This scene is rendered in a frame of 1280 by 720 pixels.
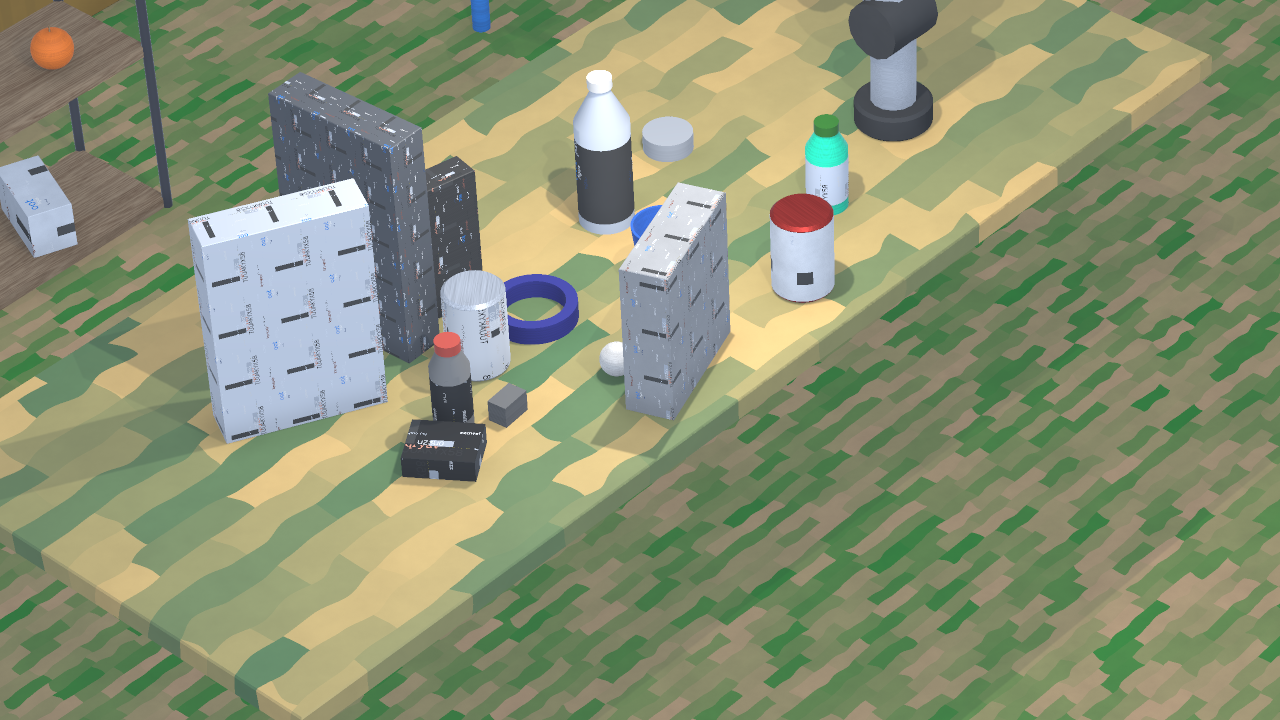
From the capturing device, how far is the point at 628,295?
4.718 metres

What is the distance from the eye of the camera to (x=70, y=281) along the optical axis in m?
6.126

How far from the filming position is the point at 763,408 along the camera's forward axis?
5.838 metres

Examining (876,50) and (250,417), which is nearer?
(250,417)

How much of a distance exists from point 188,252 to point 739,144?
4.039ft

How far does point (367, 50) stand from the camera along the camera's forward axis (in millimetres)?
6560

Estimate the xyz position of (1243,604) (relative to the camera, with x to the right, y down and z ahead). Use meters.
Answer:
(0.778, 0.315, 5.486)

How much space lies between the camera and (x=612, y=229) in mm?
5083

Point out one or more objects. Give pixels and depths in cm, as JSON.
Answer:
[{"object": "bottle", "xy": [827, 163], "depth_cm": 505.0}]

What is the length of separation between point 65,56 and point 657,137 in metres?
1.182

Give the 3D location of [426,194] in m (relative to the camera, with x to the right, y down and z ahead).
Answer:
(-0.241, -0.187, 4.805)

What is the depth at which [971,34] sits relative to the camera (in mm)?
5389

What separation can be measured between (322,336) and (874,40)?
2.696ft

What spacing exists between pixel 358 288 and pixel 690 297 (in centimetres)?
37.1

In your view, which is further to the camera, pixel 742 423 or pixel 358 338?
pixel 742 423

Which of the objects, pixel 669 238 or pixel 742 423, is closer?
pixel 669 238

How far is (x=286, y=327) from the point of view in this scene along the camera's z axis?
4.738 meters

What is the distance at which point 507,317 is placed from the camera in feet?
15.947
